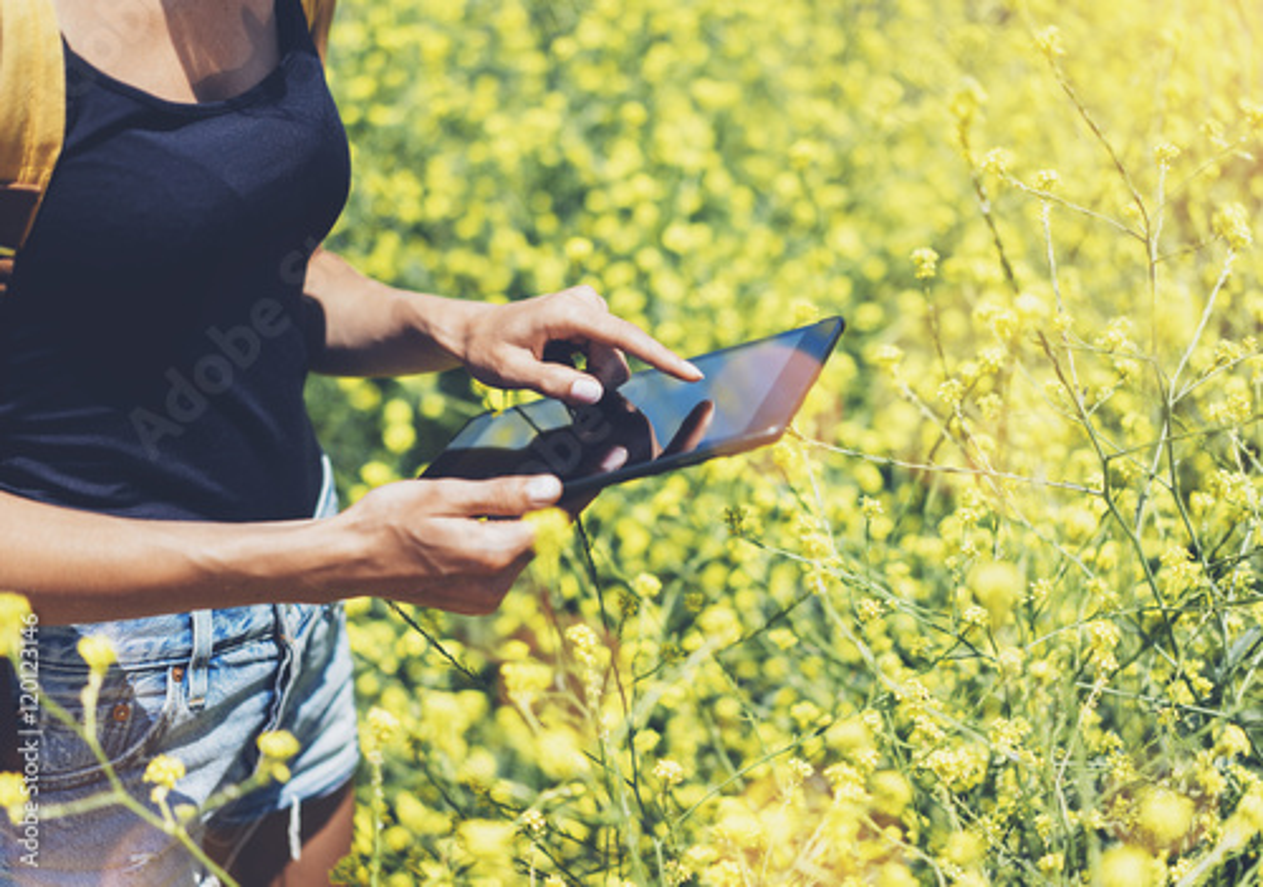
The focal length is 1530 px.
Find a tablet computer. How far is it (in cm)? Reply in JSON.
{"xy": [650, 420], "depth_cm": 83.1}
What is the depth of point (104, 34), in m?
0.731
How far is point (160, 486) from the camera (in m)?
0.777
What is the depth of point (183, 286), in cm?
75.0
